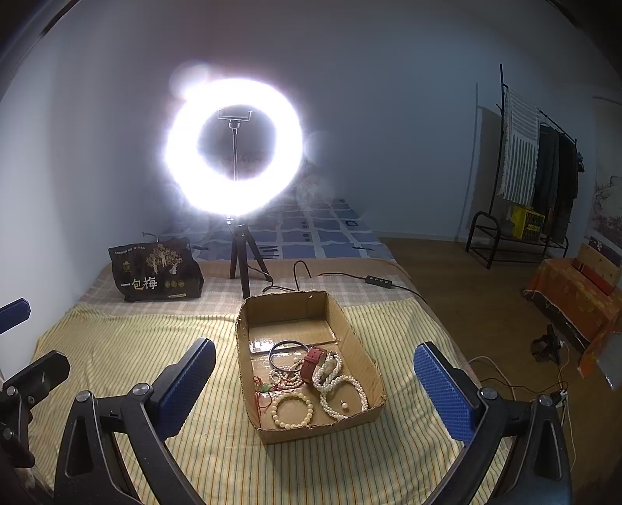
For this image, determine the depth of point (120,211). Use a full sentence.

The distance from the camera to point (120,211) is 26 inches.

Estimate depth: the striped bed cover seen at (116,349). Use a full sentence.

The distance from the camera to the striped bed cover seen at (116,349) is 13 inches.

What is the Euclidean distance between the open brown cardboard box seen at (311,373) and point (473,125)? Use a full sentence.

The distance separating the open brown cardboard box seen at (311,373) and point (473,125) is roughly 90 inches.

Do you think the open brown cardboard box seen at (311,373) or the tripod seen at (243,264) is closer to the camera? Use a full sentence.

Of the open brown cardboard box seen at (311,373) and the tripod seen at (243,264), the camera is closer to the open brown cardboard box.

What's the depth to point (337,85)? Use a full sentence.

Point (337,85) has a depth from the camera of 52 inches.

